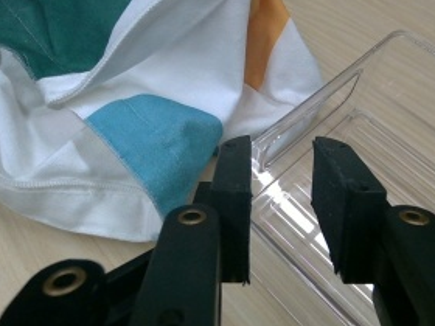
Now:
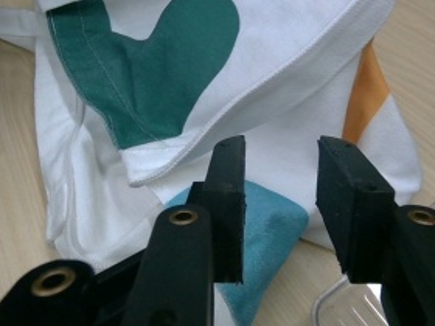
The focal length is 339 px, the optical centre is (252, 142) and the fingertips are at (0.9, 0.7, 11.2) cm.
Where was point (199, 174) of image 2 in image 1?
[118, 95]
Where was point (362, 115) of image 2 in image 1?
[268, 40]
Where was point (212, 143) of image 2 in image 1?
[125, 64]
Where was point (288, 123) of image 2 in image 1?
[197, 45]
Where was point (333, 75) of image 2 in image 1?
out of view
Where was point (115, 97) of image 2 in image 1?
[31, 41]
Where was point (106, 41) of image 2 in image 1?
out of view
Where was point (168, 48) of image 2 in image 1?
out of view
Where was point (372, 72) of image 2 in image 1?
out of view
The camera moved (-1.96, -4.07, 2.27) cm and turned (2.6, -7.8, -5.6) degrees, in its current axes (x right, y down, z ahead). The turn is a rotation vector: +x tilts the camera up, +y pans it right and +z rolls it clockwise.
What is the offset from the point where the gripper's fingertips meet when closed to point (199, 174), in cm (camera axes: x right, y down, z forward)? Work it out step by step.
Match in image 1: (118, 95)
Lens distortion: small
With the camera's turn undone = (118, 95) rotated by (-2.6, 7.8, 5.6) degrees = (174, 102)
Disparity in y = 102 - 174 = -72 px
Pixels from centre = 102 - 142 = -40 px
Depth = (focal length * move down - pixels from centre * move ahead) / disparity = (339 * (-4.07) - (-40) * 2.27) / (-72) = (-1379.73 - (-90.8)) / (-72) = -1288.93 / (-72) = 17.9 cm
Right of the camera = (x - centre x) * depth / focal length = (199 - 252) * 17.9 / 339 = -2.8 cm
Down from the camera = (y - centre y) * depth / focal length = (174 - 142) * 17.9 / 339 = 1.7 cm
From the fingertips = (right, down, depth) - fingertips = (-2.8, 1.7, 17.9) - (0.9, 0.7, 11.2) = (-3.7, 1.0, 6.7) cm
Would the fingertips close on that exact spot? no
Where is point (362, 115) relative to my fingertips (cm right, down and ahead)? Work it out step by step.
Match in image 1: (268, 40)
Lens distortion: small
With the camera's turn undone = (268, 40) rotated by (-2.6, 7.8, 5.6) degrees = (324, 59)
Disparity in y = 59 - 115 = -56 px
Pixels from centre = 59 - 142 = -83 px
Depth = (focal length * move down - pixels from centre * move ahead) / disparity = (339 * (-4.07) - (-83) * 2.27) / (-56) = (-1379.73 - (-188.41)) / (-56) = -1191.32 / (-56) = 21.3 cm
Right of the camera = (x - centre x) * depth / focal length = (362 - 252) * 21.3 / 339 = 6.9 cm
Down from the camera = (y - centre y) * depth / focal length = (115 - 142) * 21.3 / 339 = -1.7 cm
From the fingertips = (right, down, depth) - fingertips = (6.9, -1.7, 21.3) - (0.9, 0.7, 11.2) = (6.0, -2.4, 10.1) cm
Would the fingertips close on that exact spot? no
